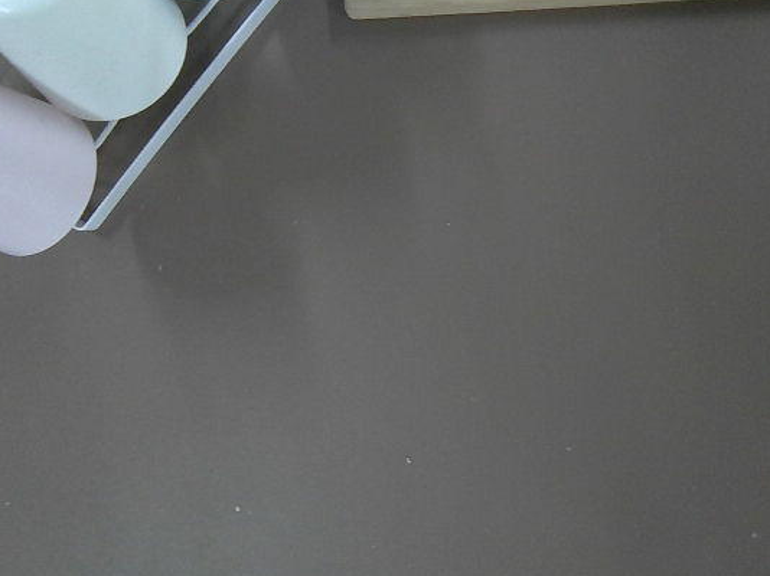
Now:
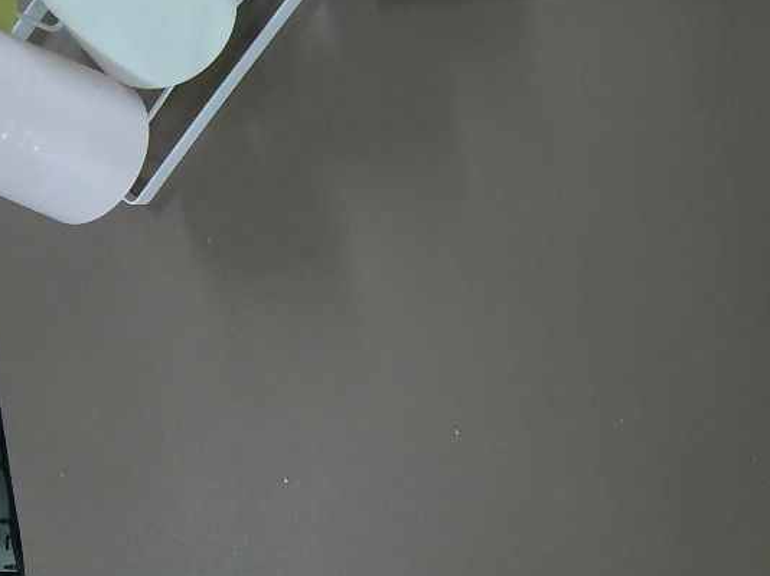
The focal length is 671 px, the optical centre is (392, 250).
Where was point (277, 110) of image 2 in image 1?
[229, 138]
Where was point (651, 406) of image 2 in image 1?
[591, 435]
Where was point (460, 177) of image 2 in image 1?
[410, 209]
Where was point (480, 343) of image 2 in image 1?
[428, 372]
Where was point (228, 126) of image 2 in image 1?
[180, 153]
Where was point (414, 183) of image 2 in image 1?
[365, 214]
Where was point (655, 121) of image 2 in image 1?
[598, 159]
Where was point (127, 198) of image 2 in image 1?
[76, 224]
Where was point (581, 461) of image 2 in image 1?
[525, 488]
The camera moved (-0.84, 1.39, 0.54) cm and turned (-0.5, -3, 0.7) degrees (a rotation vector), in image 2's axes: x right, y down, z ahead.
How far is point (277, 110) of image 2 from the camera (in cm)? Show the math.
Match in image 1: (229, 138)
Lens distortion: small
Corrected for the turn = (229, 138) rotated by (0.5, 3, -0.7) degrees = (264, 135)
Shift in y = 135 - 110 = 25 px
Pixels from centre = 135 - 250 = -115 px
Depth = (focal length * move down - pixels from centre * move ahead) / shift = (671 * 1.39 - (-115) * 0.54) / 25 = (932.69 - (-62.1)) / 25 = 994.79 / 25 = 39.8 cm
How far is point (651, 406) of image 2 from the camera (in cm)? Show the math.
Match in image 1: (591, 435)
Lens distortion: small
Corrected for the turn = (591, 435) rotated by (0.5, 3, -0.7) degrees = (632, 429)
Shift in y = 429 - 406 = 23 px
Pixels from centre = 429 - 250 = 179 px
Depth = (focal length * move down - pixels from centre * move ahead) / shift = (671 * 1.39 - 179 * 0.54) / 23 = (932.69 - 96.66) / 23 = 836.03 / 23 = 36.3 cm
